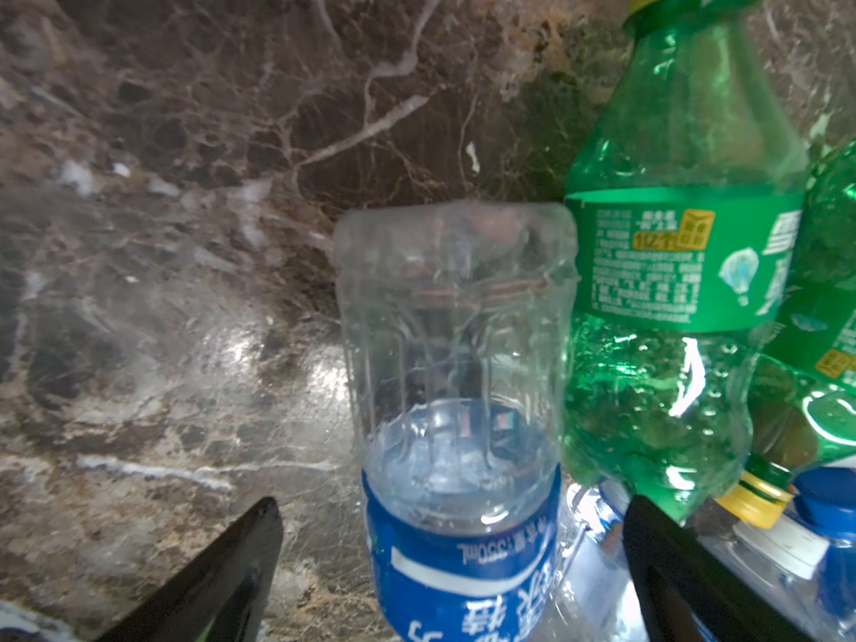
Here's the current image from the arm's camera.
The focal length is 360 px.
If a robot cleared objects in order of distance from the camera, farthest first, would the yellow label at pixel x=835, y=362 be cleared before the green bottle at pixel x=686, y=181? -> Yes.
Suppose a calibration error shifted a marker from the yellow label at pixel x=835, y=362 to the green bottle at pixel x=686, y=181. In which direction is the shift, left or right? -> Left.
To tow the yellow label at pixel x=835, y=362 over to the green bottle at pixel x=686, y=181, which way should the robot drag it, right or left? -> Left.
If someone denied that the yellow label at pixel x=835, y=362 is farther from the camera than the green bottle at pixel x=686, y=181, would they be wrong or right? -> Wrong.
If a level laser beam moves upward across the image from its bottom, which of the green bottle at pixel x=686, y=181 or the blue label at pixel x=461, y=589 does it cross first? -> The blue label.
